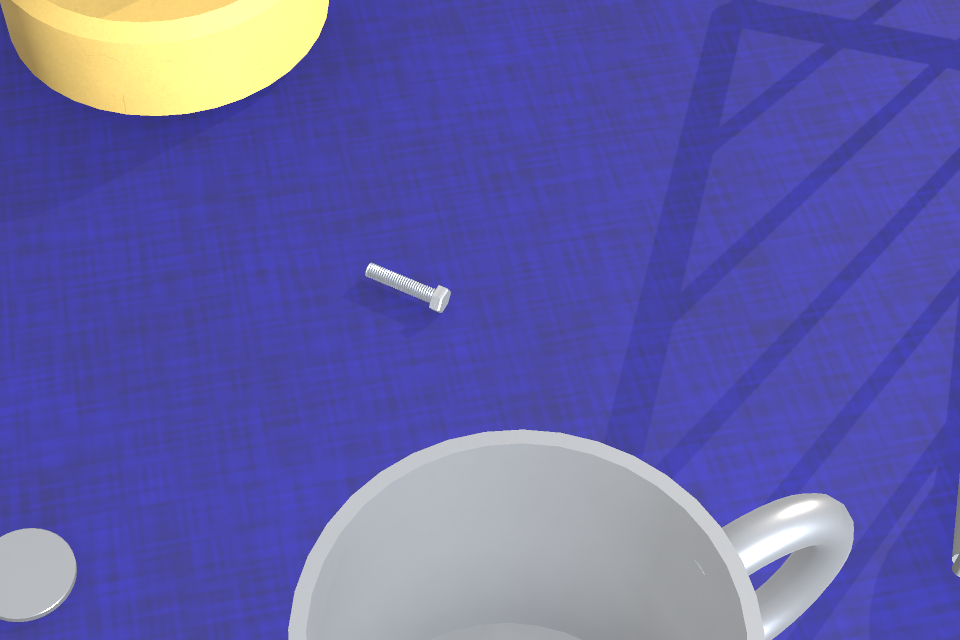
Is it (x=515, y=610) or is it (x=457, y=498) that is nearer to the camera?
(x=457, y=498)

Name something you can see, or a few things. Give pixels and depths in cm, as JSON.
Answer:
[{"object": "bolt", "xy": [410, 287], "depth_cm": 40.4}]

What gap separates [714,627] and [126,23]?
0.227 meters

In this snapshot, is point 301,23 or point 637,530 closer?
point 637,530

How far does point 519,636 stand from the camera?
348mm

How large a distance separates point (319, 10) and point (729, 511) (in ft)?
0.614

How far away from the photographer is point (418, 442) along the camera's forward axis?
38.2 centimetres

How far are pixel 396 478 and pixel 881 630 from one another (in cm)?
13.3

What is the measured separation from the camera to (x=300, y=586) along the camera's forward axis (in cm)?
27.2

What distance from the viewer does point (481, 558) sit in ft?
1.064

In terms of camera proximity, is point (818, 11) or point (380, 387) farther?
point (818, 11)

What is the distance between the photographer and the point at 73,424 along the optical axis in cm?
38.2

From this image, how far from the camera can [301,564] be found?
0.362m

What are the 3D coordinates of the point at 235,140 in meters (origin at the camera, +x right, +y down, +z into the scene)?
(-0.068, -0.050, 0.438)

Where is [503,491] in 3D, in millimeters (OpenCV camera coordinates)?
(4, 33, 303)

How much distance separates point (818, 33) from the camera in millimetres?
469

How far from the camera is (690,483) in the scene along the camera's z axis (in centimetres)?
37.7

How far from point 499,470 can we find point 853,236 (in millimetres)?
166
